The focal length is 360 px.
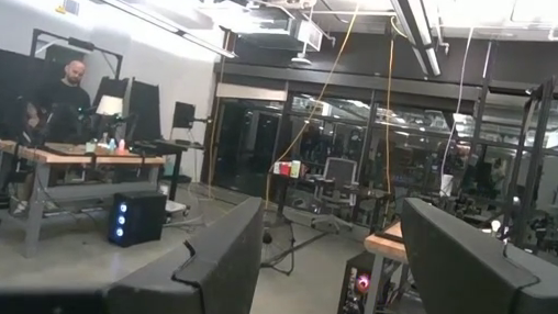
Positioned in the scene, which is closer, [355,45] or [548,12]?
[548,12]

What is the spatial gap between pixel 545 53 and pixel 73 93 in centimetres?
530.4

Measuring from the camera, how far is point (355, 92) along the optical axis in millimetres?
5022

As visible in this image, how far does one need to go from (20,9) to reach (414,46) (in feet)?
13.19

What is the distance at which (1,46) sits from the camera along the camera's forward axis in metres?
3.80

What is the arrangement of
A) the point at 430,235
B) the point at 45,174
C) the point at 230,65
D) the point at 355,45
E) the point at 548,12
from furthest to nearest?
the point at 230,65 > the point at 355,45 > the point at 548,12 > the point at 45,174 > the point at 430,235

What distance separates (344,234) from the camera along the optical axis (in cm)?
510.4

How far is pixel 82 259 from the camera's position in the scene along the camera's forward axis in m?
3.13

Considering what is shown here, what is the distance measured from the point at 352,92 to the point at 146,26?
2.89m

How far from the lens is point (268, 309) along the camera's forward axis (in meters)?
2.78

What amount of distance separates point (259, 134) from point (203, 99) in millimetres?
988

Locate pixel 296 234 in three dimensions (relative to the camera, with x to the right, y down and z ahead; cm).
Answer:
(23.4, 102.1, 473.1)

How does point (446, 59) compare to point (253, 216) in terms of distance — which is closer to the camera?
point (253, 216)

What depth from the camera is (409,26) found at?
8.775ft

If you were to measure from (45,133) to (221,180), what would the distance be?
2.74m

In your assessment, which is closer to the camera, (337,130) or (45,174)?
(45,174)

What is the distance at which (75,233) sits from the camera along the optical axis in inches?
142.82

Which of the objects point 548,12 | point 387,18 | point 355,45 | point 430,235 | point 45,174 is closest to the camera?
point 430,235

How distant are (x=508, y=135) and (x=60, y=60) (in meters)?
5.08

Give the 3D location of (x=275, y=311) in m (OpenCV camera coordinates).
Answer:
(-0.024, 1.186, 2.770)

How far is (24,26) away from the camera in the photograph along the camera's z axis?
152.80 inches

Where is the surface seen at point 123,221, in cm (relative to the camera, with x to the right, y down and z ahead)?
(-145.9, 60.5, 349.3)

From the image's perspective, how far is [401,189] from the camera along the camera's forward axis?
4718mm
